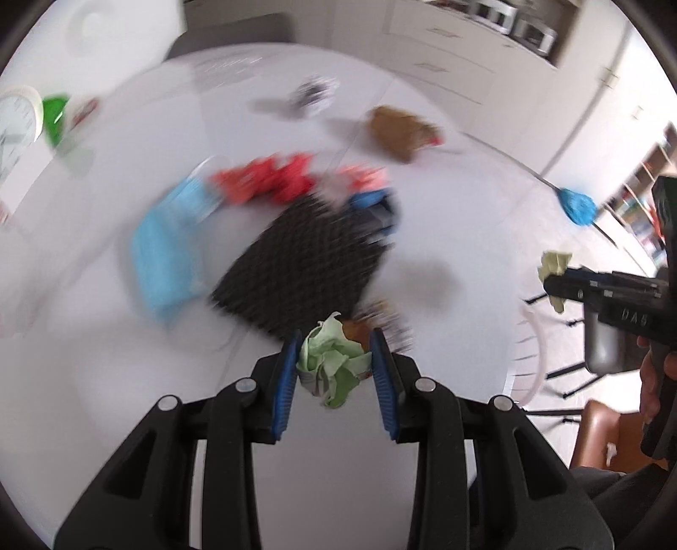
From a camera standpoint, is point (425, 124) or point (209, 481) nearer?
point (209, 481)

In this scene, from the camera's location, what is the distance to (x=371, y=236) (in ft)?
0.72

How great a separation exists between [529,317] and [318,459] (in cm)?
56.7

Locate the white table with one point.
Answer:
[85,360]

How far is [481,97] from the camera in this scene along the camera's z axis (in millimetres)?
1295

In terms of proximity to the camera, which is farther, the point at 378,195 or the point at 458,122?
the point at 458,122

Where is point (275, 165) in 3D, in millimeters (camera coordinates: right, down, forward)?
(-53, -101, 218)

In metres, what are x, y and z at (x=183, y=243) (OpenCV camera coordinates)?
(-0.126, -0.028, 0.192)

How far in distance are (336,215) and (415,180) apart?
12.4 cm

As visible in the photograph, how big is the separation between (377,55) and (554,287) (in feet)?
6.37

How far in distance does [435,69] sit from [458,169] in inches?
66.08

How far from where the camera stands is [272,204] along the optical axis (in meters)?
0.24

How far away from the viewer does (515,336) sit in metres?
0.21

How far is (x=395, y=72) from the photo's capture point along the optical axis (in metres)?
1.40

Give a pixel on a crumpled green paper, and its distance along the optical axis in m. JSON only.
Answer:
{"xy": [332, 366], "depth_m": 0.101}

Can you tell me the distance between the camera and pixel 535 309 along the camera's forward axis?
1.08m

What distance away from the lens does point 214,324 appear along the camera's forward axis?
0.621 feet

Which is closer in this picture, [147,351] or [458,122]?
[147,351]

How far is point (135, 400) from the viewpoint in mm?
151
